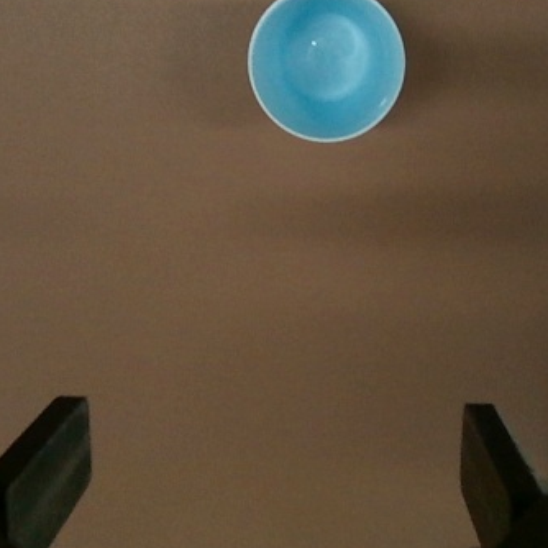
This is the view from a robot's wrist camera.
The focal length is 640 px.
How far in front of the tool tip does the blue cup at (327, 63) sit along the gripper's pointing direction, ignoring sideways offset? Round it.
23cm.
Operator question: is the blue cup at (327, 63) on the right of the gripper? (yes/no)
Yes.
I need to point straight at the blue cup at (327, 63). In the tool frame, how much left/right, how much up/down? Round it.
2cm right, 12cm up.
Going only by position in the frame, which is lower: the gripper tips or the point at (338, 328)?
The gripper tips.
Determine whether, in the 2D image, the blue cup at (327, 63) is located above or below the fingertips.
Above.
